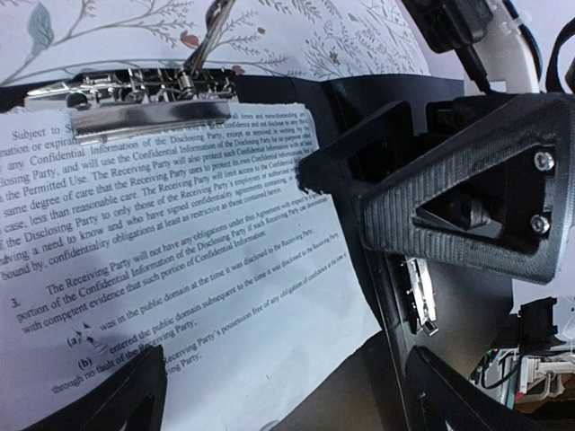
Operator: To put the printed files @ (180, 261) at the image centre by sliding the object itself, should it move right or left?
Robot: right
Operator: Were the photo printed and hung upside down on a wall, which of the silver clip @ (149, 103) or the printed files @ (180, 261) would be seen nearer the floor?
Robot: the silver clip
